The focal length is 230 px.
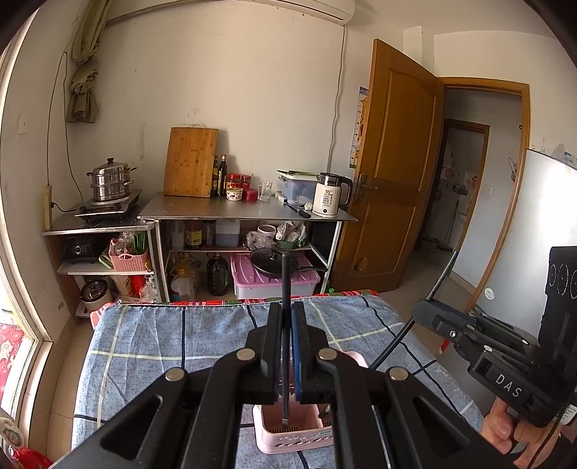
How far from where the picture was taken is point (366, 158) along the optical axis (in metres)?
1.334

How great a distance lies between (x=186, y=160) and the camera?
50.09 inches

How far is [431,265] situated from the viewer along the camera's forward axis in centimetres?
269.4

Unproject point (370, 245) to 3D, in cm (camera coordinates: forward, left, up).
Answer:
(163.3, -60.8, -7.6)

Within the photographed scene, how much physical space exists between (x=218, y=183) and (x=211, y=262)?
55.1cm

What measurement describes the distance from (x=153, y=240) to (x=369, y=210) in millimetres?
1330

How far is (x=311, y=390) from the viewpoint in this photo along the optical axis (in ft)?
0.212

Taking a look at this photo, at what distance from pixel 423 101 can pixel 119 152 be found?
2128 mm

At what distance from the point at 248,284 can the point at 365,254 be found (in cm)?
90.4

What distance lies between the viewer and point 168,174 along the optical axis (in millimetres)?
1262

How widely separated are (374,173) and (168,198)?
4.243 ft

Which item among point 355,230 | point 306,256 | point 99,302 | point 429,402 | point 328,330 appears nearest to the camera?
point 429,402

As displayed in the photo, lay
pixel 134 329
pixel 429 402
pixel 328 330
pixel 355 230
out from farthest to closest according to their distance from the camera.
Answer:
pixel 355 230 → pixel 328 330 → pixel 134 329 → pixel 429 402

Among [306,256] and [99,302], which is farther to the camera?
[306,256]

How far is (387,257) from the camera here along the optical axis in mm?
1768

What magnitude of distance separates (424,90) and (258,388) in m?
1.925

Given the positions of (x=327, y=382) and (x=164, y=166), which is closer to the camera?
(x=327, y=382)

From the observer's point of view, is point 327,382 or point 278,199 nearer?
point 327,382

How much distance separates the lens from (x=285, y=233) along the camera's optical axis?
1568 mm

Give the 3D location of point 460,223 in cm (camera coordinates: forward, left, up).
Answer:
(315.8, -297.6, 23.8)

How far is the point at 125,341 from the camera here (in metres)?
0.353

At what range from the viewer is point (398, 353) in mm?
442

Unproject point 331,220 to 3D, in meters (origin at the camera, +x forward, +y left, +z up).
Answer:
(1.255, -0.240, 0.078)
